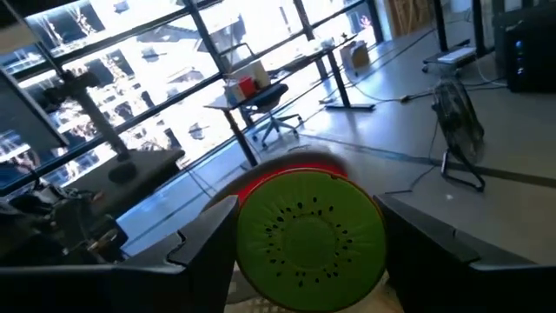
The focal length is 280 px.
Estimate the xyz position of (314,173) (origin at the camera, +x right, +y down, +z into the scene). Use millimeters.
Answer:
(10, 5, 89)

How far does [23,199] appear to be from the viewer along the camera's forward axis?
410 millimetres

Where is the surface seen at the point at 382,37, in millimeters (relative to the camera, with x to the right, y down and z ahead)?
(1763, -2104, 4968)

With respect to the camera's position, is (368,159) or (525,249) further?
(368,159)

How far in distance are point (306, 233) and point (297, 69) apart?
8.212 feet

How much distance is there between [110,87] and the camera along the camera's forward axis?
9.984ft

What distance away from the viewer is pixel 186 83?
343.9 cm

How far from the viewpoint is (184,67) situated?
3390 millimetres

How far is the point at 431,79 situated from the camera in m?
3.00

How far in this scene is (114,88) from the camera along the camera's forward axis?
306.4 centimetres

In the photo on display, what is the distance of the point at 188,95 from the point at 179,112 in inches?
9.72

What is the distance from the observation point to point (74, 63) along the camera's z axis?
2.82 m

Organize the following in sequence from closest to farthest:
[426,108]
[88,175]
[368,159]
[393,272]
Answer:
[393,272] → [88,175] → [368,159] → [426,108]

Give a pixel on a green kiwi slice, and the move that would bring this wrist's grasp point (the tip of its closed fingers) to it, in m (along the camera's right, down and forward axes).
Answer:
(310, 236), offset (-0.002, 0.007, -0.021)

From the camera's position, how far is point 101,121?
1183 millimetres

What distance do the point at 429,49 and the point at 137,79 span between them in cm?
376.7

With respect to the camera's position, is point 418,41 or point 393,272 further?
point 418,41

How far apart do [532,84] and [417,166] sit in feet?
3.90
